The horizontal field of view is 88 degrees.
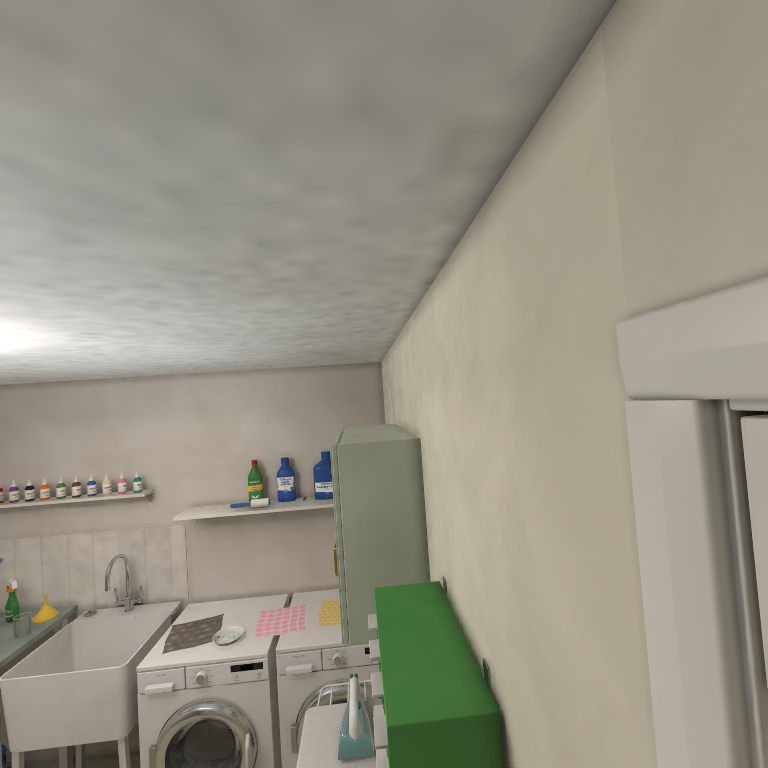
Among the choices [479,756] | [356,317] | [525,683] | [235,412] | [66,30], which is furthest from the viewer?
[235,412]

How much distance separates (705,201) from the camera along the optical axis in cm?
19.3

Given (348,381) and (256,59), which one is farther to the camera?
(348,381)

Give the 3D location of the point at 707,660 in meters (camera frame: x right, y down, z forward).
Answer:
(0.168, 0.143, 0.203)

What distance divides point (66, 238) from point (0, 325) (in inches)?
26.36

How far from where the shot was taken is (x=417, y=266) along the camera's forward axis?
721 mm

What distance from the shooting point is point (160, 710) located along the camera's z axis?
1.81 metres

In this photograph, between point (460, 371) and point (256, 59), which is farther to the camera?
point (460, 371)

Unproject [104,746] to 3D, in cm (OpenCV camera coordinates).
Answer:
(-166.8, 216.4, 234.1)

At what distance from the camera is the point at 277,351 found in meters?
1.73

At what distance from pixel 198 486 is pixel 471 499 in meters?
2.26

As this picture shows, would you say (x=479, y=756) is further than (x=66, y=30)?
Yes

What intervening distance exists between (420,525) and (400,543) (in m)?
0.08

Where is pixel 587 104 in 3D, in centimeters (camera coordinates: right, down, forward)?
(14.5, -19.9, 28.0)

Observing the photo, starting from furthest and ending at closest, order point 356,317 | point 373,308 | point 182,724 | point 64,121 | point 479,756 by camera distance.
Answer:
point 182,724, point 356,317, point 373,308, point 479,756, point 64,121

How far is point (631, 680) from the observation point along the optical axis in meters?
0.27

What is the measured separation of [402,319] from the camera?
120.5 centimetres

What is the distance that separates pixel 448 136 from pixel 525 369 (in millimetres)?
236

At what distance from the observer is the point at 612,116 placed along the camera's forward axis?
0.837 ft

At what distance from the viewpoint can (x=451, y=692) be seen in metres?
0.59

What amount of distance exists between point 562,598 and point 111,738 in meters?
2.48

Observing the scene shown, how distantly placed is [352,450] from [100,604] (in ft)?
7.68

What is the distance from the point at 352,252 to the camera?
0.63m
